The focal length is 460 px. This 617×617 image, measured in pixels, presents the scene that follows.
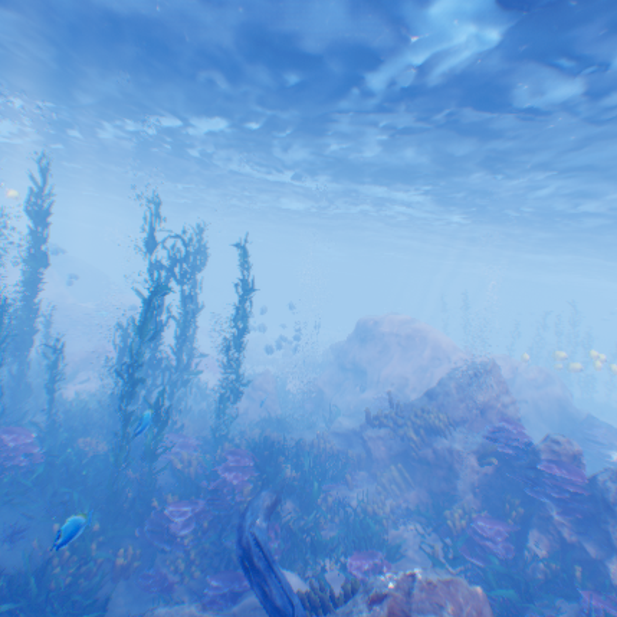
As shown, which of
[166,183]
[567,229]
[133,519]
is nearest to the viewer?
[133,519]

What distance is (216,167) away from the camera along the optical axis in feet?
89.8

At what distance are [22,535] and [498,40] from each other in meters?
15.3

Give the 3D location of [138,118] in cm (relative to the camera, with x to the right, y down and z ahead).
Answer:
(-751, -851, 2061)

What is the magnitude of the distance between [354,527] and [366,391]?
11.6 meters

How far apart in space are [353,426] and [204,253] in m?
9.46

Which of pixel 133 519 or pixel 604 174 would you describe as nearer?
pixel 133 519

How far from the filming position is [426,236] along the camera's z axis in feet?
136

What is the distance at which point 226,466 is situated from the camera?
39.7 ft

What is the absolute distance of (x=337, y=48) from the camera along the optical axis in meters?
12.2

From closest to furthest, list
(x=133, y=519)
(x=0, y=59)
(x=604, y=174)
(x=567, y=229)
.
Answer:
1. (x=133, y=519)
2. (x=0, y=59)
3. (x=604, y=174)
4. (x=567, y=229)

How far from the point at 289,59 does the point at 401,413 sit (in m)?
11.3

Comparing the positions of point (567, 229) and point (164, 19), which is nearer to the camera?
point (164, 19)

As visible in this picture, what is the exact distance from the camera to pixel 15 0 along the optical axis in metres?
12.5

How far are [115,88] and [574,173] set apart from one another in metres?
19.0

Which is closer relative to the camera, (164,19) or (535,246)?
(164,19)

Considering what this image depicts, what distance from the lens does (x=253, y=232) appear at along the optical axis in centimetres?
5699

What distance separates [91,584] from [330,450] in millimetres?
7647

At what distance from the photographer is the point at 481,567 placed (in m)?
10.4

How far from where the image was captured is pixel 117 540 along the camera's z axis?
11.2 meters

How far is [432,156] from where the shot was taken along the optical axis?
19.6 metres

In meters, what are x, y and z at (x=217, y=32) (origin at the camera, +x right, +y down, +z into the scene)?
(-2.44, -7.55, 12.41)

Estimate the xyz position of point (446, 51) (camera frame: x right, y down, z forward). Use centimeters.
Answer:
(360, -669, 1152)
